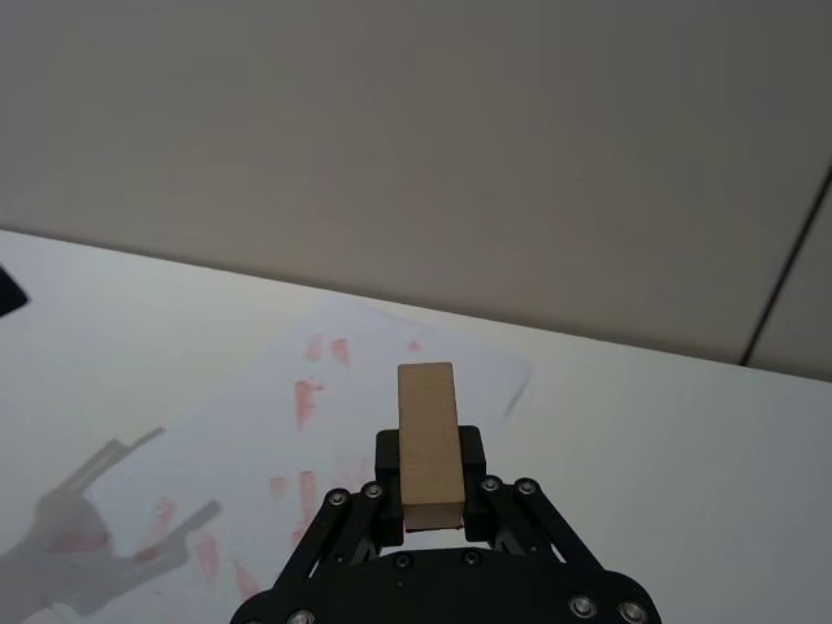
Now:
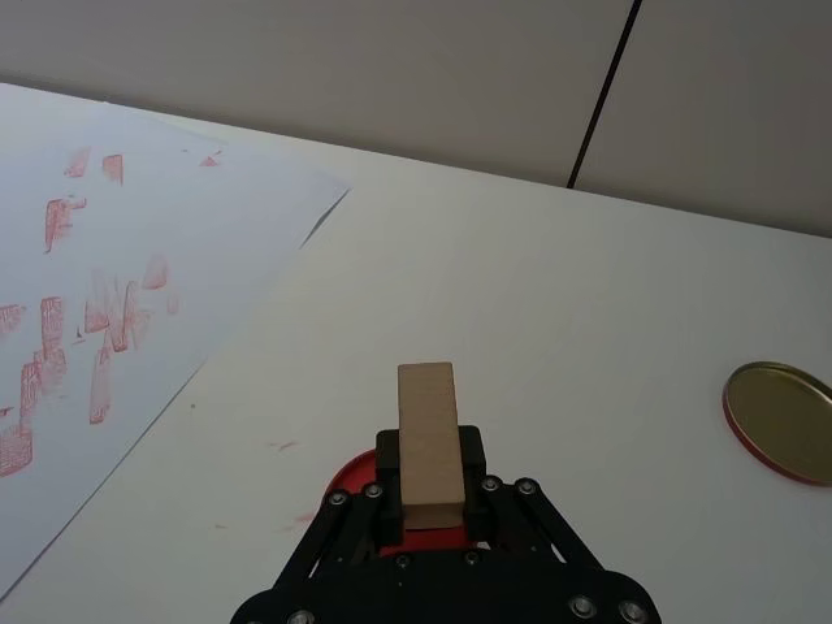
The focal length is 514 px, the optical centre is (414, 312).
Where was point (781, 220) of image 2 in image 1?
out of view
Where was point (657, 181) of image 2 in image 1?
out of view
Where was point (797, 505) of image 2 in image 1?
out of view
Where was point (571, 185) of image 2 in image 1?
[744, 362]
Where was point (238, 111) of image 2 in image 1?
[433, 296]
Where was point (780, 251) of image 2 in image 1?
out of view
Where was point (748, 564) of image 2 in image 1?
out of view
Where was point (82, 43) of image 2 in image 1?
[317, 251]
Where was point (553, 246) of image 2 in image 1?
[737, 429]
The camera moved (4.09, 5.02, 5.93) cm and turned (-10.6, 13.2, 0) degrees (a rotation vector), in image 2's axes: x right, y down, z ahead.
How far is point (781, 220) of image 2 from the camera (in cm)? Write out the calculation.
Match in image 1: out of view, so can't triangulate
Estimated depth: about 33.0 cm
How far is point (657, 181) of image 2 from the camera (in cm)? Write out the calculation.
Match in image 1: out of view, so can't triangulate
Estimated depth: about 33.0 cm
